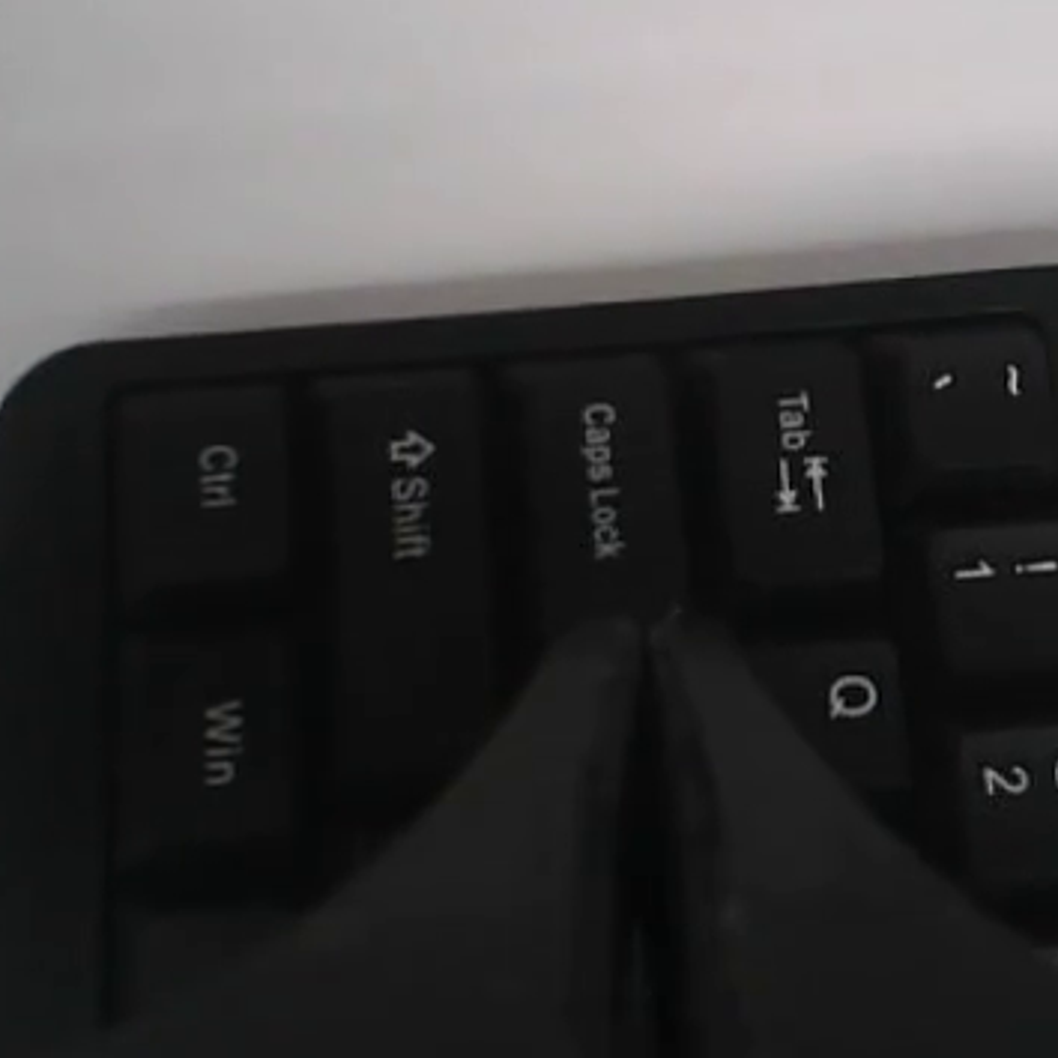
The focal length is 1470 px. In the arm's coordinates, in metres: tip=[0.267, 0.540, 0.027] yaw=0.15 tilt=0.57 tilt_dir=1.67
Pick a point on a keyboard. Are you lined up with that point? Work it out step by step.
Keyboard: pixel (1029, 533)
Where the gripper would land: (621, 779)
Gap right in the picture ≈ 0.037 m
Gap up in the picture ≈ 0.024 m
Picture right, in the arm's axes = (cos(yaw), sin(yaw)) = (cos(0.15), sin(0.15)) = (0.989, 0.149)
Picture up, in the arm's axes = (-sin(yaw), cos(yaw)) = (-0.149, 0.989)
Move = gap right × picture right + gap up × picture up = 0.037 × (0.989, 0.149) + 0.024 × (-0.149, 0.989) = (0.033, 0.029) m
Goal = tip + move = (0.267, 0.540) + (0.033, 0.029) = (0.300, 0.569) m
Length of the move = √(0.033² + 0.029²) = 0.044 m
Lined up (within 0.02 m)? 0.044 ≥ 0.02, so no
